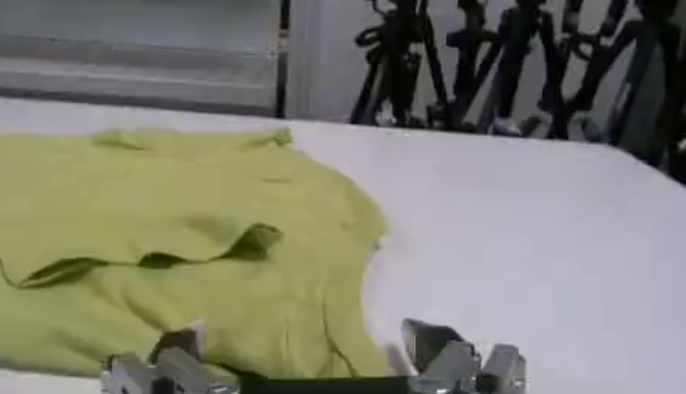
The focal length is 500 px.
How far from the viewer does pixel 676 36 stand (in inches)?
44.74

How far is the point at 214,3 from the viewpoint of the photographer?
128.6 centimetres

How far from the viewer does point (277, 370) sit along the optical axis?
207 mm

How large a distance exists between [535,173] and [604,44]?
3.108 ft

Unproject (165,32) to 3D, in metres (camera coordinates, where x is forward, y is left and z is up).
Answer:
(1.309, 0.475, 0.439)

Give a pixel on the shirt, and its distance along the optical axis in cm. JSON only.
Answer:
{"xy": [112, 246], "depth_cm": 27.4}

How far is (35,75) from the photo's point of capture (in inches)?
38.74

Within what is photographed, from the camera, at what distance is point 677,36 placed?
3.730 feet

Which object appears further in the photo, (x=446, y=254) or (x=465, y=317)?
(x=446, y=254)

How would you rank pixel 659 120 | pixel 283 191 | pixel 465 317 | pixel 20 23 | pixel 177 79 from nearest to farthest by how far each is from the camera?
1. pixel 465 317
2. pixel 283 191
3. pixel 177 79
4. pixel 659 120
5. pixel 20 23

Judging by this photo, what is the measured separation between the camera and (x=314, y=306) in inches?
9.88

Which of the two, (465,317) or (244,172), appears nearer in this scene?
(465,317)

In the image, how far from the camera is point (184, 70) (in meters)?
1.097

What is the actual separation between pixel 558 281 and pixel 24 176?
38.3cm

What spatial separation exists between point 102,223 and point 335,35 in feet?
4.073

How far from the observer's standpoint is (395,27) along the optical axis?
1050 millimetres

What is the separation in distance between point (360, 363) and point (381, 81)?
0.920 metres

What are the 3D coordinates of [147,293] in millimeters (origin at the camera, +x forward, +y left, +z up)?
(242, 100, -49)
